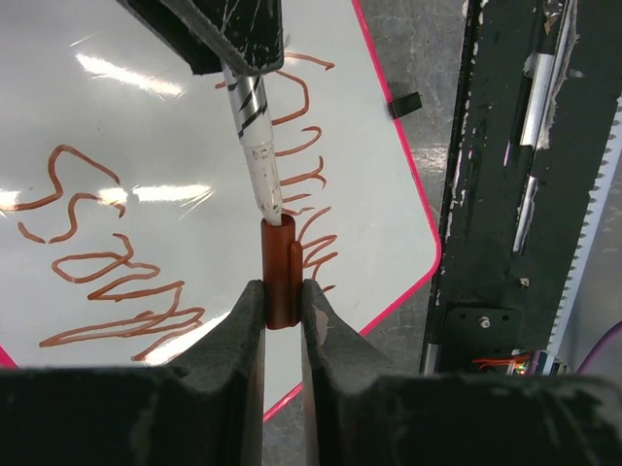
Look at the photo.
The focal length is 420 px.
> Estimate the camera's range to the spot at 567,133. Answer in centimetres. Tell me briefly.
The spot at 567,133 lies at roughly 34.7cm from the camera.
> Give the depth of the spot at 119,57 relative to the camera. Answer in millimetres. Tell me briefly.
From where the picture was taken, the spot at 119,57 is about 217mm away.
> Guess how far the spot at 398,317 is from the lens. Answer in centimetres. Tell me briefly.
The distance between the lens and the spot at 398,317 is 43.3cm.
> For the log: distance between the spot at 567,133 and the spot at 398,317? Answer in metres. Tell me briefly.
Between the spot at 567,133 and the spot at 398,317, the distance is 0.221m.
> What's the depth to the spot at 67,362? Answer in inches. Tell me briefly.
Measured from the camera, the spot at 67,362 is 8.6in away.
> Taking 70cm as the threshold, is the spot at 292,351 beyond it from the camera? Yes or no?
No.
